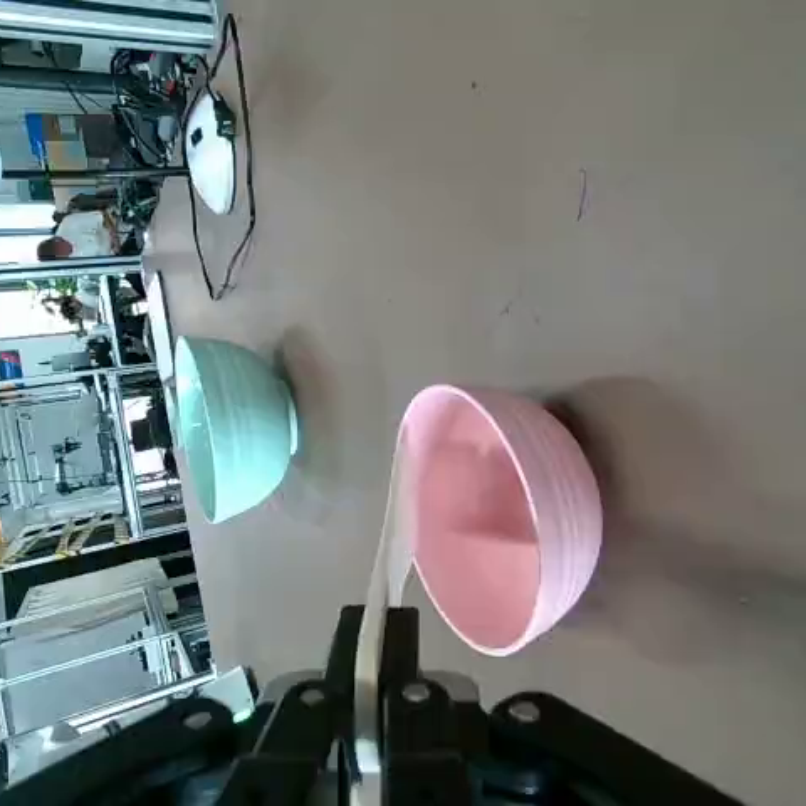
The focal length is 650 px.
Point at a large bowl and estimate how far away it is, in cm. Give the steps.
Location: (237, 410)
Edge pixels: (229, 343), (247, 509)
Apparent span = √((247 - 229)² + (509 - 343)²) = 167 px
Real span ≈ 16.6 cm
Distance = focal length · real span / apparent span = 650 · 16.6 / 167 = 64.6 cm
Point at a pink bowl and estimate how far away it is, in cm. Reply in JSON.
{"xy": [502, 496], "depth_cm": 32.8}
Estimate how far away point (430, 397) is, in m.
0.29
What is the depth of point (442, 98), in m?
0.35
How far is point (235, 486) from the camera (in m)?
0.61
